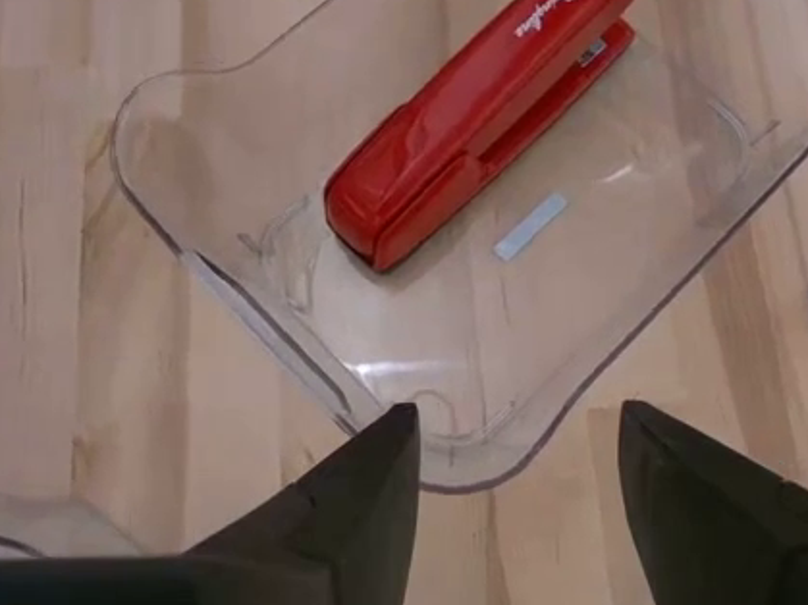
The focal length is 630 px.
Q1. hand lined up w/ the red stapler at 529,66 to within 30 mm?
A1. no

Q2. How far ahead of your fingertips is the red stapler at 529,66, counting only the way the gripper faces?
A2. roughly 18 cm

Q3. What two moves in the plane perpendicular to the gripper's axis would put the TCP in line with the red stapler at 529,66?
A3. right: 2 cm, up: 6 cm

